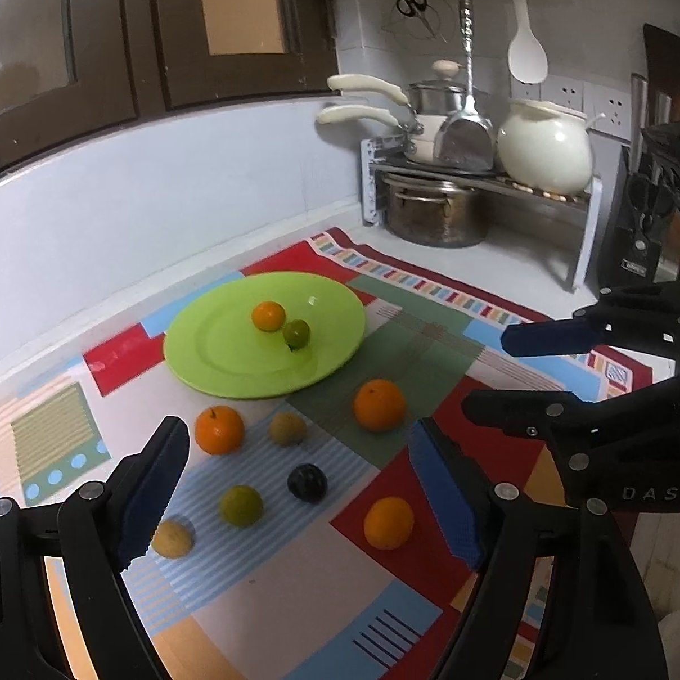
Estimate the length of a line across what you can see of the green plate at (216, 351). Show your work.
True span ≈ 21.3 cm
Edges: (164, 356), (365, 316)
Span in the image = sqrt((365 - 164)^2 + (356 - 316)^2) = 205 px
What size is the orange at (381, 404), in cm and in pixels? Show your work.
True span ≈ 4.0 cm
Edges: (354, 413), (404, 397)
Span in the image = sqrt((404 - 354)^2 + (413 - 397)^2) = 52 px
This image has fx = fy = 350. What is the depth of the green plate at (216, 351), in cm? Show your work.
Depth = focal length * true span / span in the image = 350 * 21.3 / 205 = 36.4 cm
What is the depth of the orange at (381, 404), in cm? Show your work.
Depth = focal length * true span / span in the image = 350 * 4.0 / 52 = 26.9 cm
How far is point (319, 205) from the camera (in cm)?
55.7
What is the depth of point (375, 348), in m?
0.34
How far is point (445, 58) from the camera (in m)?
0.43
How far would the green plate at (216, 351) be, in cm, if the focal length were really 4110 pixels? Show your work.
Depth = focal length * true span / span in the image = 4110 * 21.3 / 205 = 427.0 cm
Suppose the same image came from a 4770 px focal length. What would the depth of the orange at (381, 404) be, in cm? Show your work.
Depth = focal length * true span / span in the image = 4770 * 4.0 / 52 = 366.9 cm
